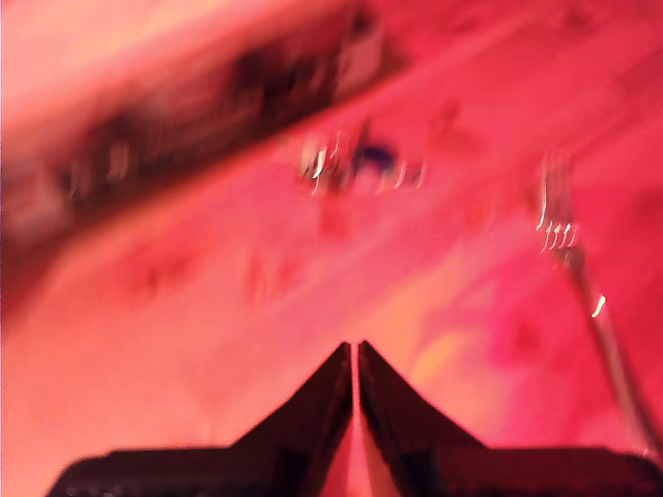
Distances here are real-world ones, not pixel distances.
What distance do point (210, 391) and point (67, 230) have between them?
0.544 feet

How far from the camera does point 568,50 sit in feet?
1.49

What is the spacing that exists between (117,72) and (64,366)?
18.9 cm

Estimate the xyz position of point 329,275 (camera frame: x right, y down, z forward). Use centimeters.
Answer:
(-1.0, 1.3, 34.0)

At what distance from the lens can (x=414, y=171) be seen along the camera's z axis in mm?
383

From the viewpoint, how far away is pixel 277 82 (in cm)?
35.6

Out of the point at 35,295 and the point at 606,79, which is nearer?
the point at 35,295

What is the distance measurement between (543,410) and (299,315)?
17.1 cm

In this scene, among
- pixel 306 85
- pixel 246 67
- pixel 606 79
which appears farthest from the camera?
pixel 606 79

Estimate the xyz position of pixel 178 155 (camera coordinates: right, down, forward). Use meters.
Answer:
(-0.126, -0.079, 0.361)

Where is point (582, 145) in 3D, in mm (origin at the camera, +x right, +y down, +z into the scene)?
(205, -97, 403)

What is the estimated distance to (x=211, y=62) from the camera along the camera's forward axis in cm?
31.7

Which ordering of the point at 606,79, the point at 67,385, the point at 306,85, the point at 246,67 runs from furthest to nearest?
the point at 606,79 > the point at 306,85 > the point at 246,67 > the point at 67,385

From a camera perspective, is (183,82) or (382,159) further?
(382,159)

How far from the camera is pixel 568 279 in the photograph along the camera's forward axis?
347 millimetres

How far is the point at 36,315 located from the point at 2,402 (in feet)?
0.19

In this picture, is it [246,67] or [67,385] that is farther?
[246,67]

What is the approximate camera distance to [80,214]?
35.3 cm

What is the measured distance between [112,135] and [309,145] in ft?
0.48

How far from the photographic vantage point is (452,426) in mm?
87

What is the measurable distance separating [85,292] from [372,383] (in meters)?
0.29

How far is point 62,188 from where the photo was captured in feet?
1.07

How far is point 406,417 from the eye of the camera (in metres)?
0.09
